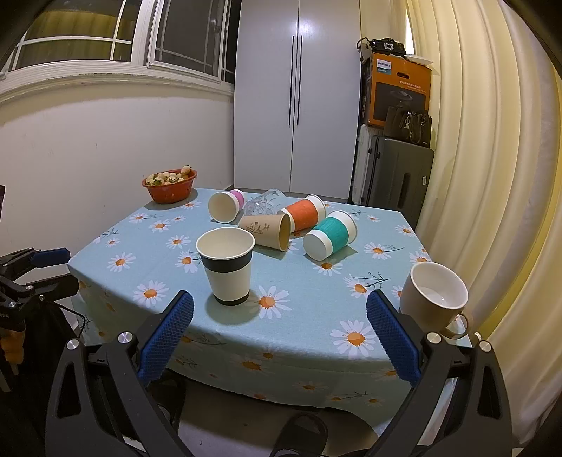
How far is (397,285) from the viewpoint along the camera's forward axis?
32.5 cm

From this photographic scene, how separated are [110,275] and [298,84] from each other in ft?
5.56

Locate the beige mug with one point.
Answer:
(433, 299)

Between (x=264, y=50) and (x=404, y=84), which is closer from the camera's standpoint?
(x=404, y=84)

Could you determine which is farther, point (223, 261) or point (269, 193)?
point (269, 193)

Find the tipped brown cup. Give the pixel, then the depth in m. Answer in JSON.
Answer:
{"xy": [266, 230], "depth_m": 0.383}

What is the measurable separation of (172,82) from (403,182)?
1.41 m

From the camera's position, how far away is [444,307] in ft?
0.62

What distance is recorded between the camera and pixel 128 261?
1.147 feet

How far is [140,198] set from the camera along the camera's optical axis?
85.8cm

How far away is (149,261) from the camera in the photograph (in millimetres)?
359

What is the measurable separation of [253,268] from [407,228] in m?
0.43

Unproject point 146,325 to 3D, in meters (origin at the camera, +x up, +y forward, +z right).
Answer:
(-0.039, 0.073, -0.056)

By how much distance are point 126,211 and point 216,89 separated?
1089mm

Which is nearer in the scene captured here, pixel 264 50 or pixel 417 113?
pixel 417 113

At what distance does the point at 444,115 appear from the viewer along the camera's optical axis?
0.81 m

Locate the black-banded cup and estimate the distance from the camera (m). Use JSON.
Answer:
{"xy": [227, 264], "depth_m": 0.242}

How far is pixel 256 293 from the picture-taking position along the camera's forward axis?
313 millimetres

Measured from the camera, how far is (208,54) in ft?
3.58

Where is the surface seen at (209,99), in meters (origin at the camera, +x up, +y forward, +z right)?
(0.932, 1.238, -0.479)
